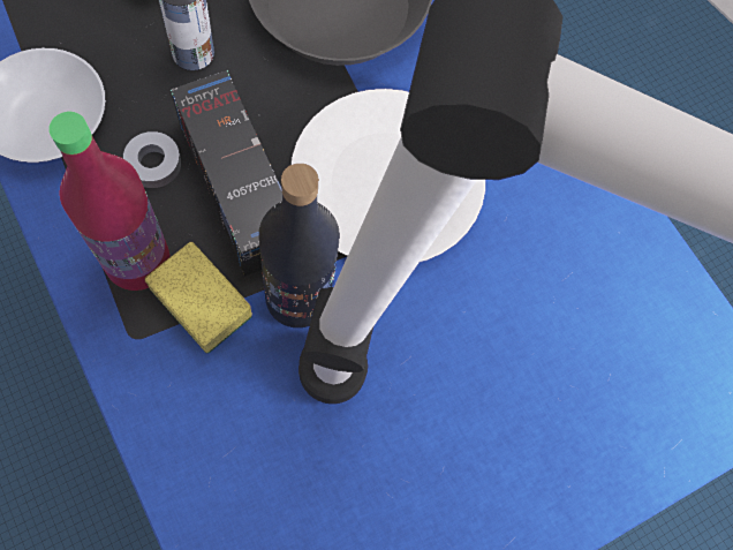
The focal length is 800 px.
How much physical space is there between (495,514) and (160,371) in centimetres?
39.4

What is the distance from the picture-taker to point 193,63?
0.985 meters

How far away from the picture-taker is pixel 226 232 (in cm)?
92.5

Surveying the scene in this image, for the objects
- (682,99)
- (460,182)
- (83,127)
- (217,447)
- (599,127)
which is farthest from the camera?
(682,99)

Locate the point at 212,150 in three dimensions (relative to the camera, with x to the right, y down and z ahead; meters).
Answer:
(-0.172, -0.139, 0.884)

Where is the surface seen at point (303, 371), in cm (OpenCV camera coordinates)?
(-6.7, 10.4, 85.0)

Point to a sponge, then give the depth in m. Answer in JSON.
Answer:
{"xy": [199, 296], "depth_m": 0.863}

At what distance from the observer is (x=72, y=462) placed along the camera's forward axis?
1.643 meters

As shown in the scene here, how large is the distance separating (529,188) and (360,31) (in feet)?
0.988

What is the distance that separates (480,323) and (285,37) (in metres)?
0.445

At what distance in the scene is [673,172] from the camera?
1.118ft

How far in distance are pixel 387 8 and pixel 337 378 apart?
517 mm

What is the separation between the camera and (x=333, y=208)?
3.110ft

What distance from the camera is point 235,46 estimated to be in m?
1.020

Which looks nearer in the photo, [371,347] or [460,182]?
[460,182]

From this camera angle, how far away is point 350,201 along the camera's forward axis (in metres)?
0.956

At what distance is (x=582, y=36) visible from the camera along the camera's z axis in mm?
2115

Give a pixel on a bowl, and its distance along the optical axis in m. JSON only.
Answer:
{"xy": [32, 102], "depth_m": 0.964}

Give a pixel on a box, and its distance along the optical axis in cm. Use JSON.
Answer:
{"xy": [228, 160], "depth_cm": 88.1}

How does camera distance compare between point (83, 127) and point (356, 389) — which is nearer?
point (83, 127)
